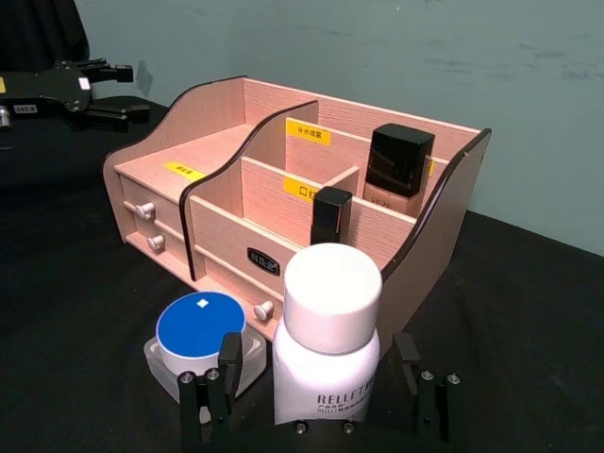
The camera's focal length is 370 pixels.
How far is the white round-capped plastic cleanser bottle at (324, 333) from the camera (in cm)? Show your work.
Real span ≈ 4.0 cm
Opposite edges: (276, 332), (378, 336)
Apparent span = √((378 − 276)² + (336 − 332)²) = 102 px
Distance = focal length × real span ÷ apparent span = 370 × 4.0 ÷ 102 = 14.5 cm
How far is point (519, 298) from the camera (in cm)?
33.0
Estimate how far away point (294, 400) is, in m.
0.15
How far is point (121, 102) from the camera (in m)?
0.81
